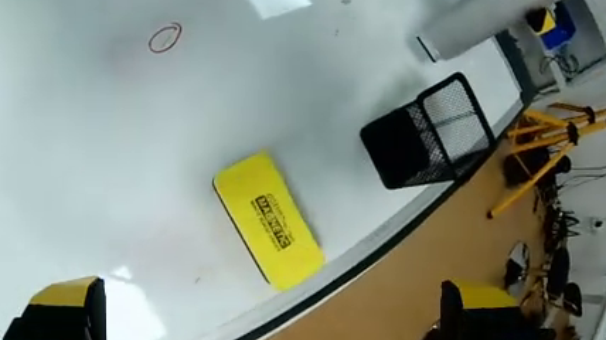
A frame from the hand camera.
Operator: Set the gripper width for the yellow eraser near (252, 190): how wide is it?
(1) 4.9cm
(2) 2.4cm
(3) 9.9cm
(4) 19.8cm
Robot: (1) 4.9cm
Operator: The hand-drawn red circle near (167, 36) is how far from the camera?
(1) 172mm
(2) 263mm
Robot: (2) 263mm
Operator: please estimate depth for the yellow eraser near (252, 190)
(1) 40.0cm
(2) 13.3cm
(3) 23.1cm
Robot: (3) 23.1cm
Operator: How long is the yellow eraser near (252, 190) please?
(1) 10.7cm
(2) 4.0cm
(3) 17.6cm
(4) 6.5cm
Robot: (1) 10.7cm
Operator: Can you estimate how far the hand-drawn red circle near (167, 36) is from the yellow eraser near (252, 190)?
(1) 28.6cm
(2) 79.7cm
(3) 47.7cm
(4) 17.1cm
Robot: (4) 17.1cm
